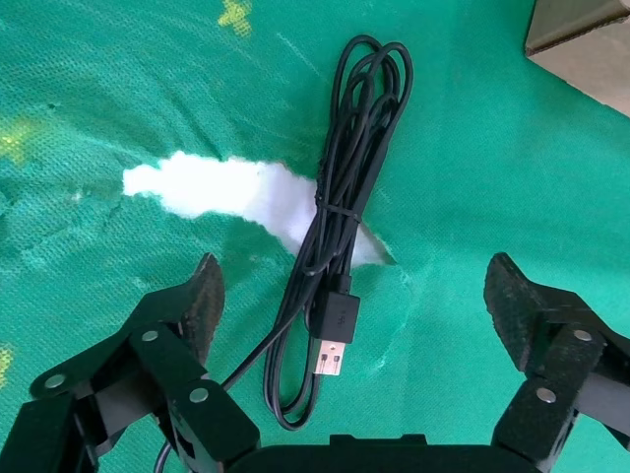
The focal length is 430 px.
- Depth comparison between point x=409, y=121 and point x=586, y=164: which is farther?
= point x=586, y=164
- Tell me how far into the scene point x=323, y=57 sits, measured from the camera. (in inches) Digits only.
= 6.8
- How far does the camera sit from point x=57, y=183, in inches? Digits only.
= 5.6
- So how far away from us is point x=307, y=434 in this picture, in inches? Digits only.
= 7.0
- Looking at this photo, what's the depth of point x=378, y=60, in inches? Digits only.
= 6.7
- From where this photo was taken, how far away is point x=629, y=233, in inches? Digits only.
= 9.4
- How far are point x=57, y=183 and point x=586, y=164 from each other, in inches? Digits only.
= 9.6
